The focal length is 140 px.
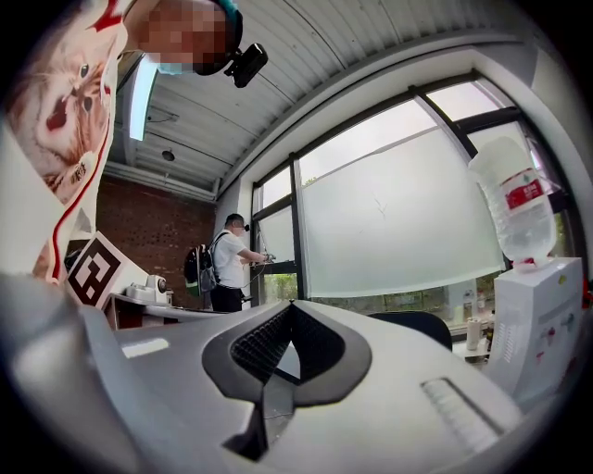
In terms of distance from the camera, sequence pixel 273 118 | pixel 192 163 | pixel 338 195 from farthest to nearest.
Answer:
1. pixel 192 163
2. pixel 273 118
3. pixel 338 195

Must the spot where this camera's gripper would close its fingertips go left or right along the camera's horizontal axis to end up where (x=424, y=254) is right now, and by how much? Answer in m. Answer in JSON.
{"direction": "right", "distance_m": 0.914}

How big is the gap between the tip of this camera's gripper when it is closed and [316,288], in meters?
1.318

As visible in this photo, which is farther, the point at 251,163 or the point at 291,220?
the point at 251,163

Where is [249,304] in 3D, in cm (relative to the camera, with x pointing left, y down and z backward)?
(64.6, 101.0, -181.4)

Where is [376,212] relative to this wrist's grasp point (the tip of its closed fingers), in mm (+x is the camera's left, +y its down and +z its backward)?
(-674, -223, -942)

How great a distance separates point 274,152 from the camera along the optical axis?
174.5 centimetres

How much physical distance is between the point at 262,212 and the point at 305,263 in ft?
3.483

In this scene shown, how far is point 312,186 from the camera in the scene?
154.1cm

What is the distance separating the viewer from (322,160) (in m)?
1.513

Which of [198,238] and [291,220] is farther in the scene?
[198,238]

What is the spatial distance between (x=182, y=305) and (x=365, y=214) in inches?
119.23

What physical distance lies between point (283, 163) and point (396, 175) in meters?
1.517

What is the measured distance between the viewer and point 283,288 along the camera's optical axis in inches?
65.32

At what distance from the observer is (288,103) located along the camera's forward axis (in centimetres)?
132.5

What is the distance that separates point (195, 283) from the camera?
917 mm

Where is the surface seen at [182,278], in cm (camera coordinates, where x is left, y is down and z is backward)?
(199.4, 79.7, -201.5)

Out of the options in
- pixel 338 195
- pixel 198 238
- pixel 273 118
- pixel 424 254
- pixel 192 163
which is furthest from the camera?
pixel 198 238

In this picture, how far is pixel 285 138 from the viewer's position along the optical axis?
153.4 centimetres

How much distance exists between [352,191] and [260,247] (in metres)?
1.467

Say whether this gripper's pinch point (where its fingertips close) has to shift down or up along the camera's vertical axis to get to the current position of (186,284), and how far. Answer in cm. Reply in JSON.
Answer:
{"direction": "down", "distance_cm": 36.0}

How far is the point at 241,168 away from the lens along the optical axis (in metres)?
2.103

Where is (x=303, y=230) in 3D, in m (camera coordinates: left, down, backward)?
(-0.087, -0.023, -1.492)

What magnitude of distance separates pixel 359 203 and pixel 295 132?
1132 millimetres

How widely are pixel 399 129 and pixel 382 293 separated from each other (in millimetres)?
1473

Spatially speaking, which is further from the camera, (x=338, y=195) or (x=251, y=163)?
(x=251, y=163)

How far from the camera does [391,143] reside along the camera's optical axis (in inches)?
39.10
